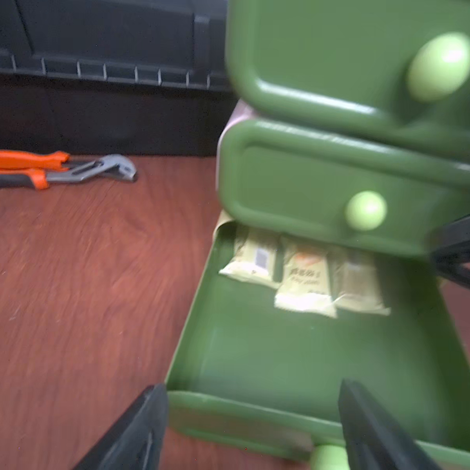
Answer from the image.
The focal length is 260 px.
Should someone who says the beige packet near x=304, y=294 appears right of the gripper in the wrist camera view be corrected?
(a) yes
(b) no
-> b
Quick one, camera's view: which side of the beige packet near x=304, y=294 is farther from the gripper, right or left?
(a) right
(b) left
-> a
